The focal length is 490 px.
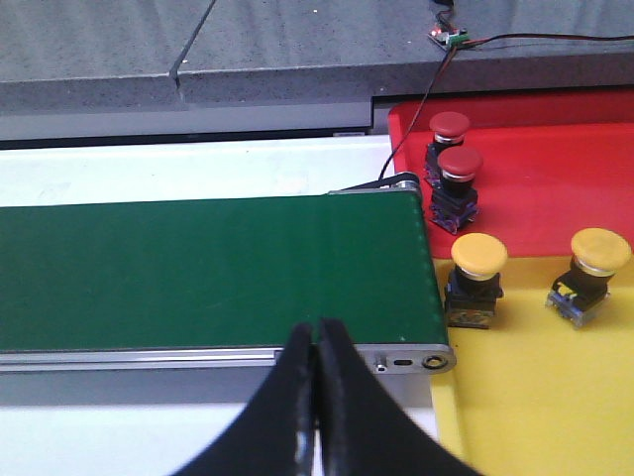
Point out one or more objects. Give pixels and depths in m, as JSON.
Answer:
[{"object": "yellow tray", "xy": [545, 397], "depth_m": 0.340}, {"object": "red tray", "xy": [555, 169], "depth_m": 0.516}]

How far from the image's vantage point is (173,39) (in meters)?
0.614

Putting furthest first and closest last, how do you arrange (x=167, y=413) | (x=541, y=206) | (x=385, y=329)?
(x=541, y=206)
(x=167, y=413)
(x=385, y=329)

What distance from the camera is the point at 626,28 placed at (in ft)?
1.767

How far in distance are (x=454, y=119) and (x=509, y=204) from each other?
10.1 centimetres

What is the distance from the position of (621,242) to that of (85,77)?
545 millimetres

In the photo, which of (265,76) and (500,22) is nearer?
(265,76)

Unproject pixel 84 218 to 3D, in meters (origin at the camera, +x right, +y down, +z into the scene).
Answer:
(-0.194, -0.007, 0.415)

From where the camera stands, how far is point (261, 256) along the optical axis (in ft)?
1.207

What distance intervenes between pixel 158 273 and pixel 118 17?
18.94 inches

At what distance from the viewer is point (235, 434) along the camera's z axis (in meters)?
0.070

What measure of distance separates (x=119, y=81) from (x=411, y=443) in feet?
1.871

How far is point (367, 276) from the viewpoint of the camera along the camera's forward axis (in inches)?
13.64

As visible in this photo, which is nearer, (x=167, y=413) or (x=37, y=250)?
(x=167, y=413)

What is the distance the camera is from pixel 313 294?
0.339m

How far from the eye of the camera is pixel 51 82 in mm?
558

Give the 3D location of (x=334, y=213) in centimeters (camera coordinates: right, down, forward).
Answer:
(1.6, -1.0, 39.6)

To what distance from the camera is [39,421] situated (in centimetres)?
36.1
